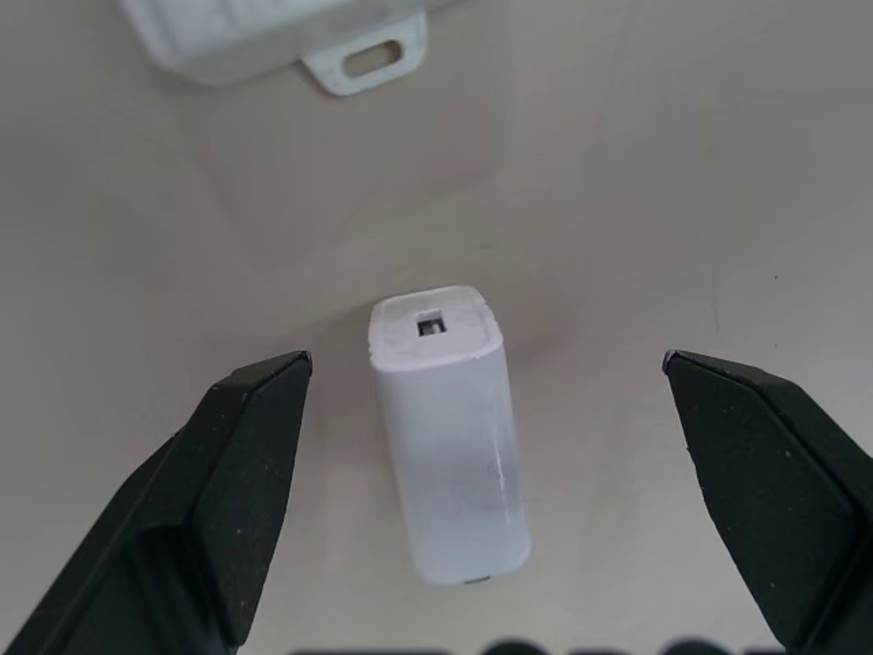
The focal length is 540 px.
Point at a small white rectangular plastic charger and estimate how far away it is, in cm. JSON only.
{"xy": [448, 430], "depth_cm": 9.1}
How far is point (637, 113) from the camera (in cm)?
10.8
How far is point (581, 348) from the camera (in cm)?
12.5
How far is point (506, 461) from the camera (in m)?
0.10
